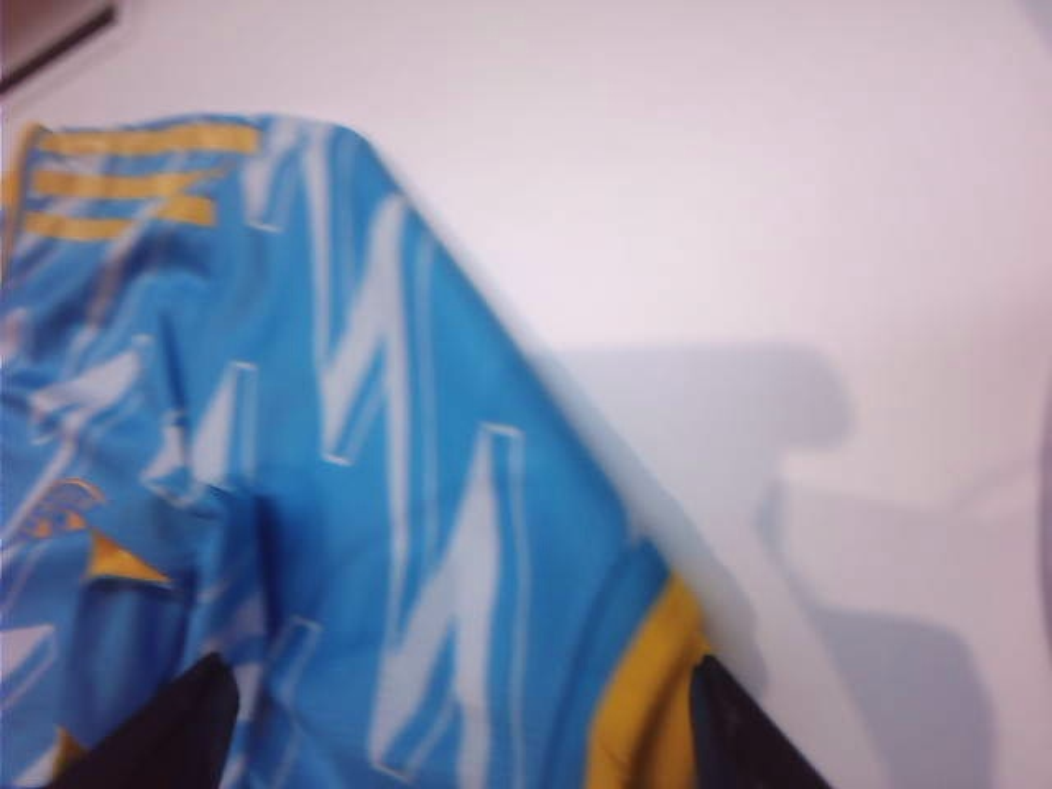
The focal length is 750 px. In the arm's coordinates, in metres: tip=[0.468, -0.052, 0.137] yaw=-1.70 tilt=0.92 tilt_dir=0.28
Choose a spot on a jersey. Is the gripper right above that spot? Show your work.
Jersey: pixel (290, 459)
Going straight down, the gripper lands at: (676, 651)
Gap right in the picture ~ -0.128 m
Gap up in the picture ~ 0.052 m
Picture right, in the arm's axes = (cos(yaw), sin(yaw)) = (cos(-1.70), sin(-1.70)) = (-0.129, -0.992)
Picture up, in the arm's axes = (-sin(yaw), cos(yaw)) = (0.992, -0.129)
Move = gap right * picture right + gap up * picture up = -0.128 * (-0.129, -0.992) + 0.052 * (0.992, -0.129) = (0.068, 0.120) m
Target = tip + move = (0.468, -0.052) + (0.068, 0.120) = (0.536, 0.068) m
Length of the move = sqrt(0.068**2 + 0.120**2) = 0.138 m
Lined up (within 0.02 m)? 0.138 >= 0.02, so no
